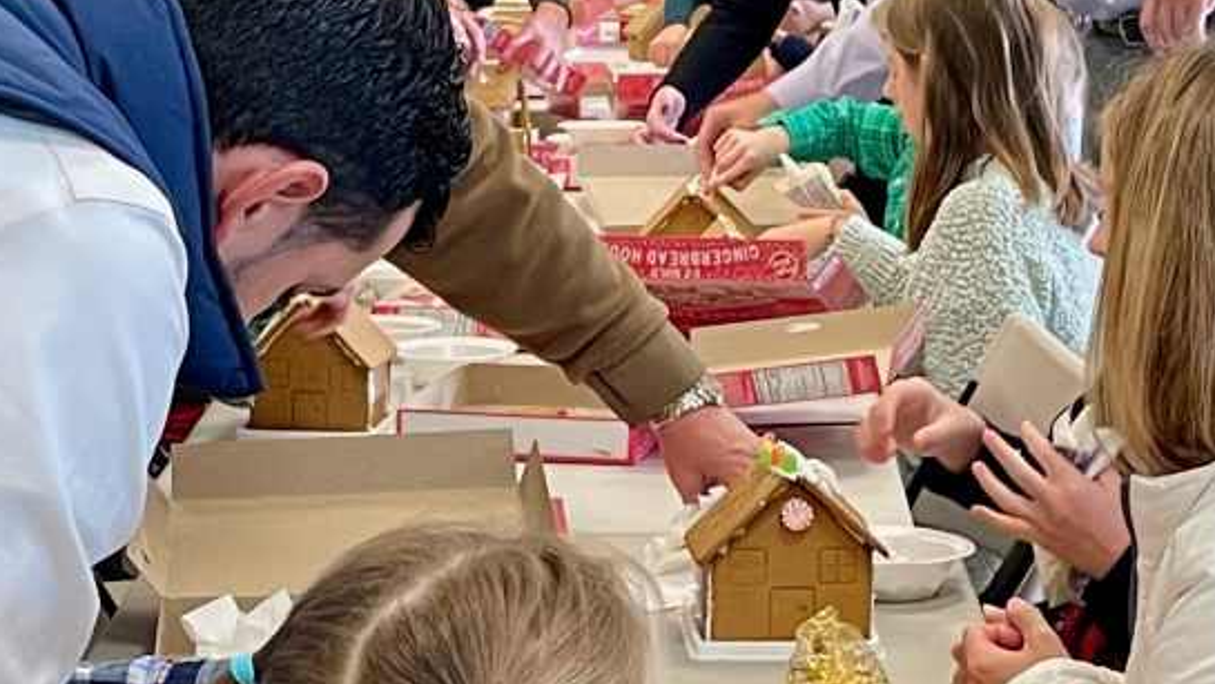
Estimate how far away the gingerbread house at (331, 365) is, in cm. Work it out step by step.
Edges: (257, 356), (396, 356)
True size ≈ 18.3 cm
Apparent size = 396 - 257 = 139 px
Focal length ≈ 2220 px
Distance from the camera = focal length · true size / apparent size = 2220 · 18.3 / 139 = 292.3 cm
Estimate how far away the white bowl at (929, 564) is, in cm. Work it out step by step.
Edges: (873, 558), (965, 558)
True size ≈ 9.8 cm
Apparent size = 965 - 873 = 92 px
Distance from the camera = focal length · true size / apparent size = 2220 · 9.8 / 92 = 236.5 cm
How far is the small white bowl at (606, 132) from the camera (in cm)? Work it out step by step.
Edges: (560, 128), (644, 128)
True size ≈ 20.1 cm
Apparent size = 644 - 560 = 84 px
Distance from the camera = focal length · true size / apparent size = 2220 · 20.1 / 84 = 531.2 cm
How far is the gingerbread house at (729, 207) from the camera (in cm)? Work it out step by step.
Edges: (652, 214), (797, 217)
True size ≈ 24.8 cm
Apparent size = √((797 - 652)² + (217 - 214)²) = 145 px
Distance from the camera = focal length · true size / apparent size = 2220 · 24.8 / 145 = 379.7 cm
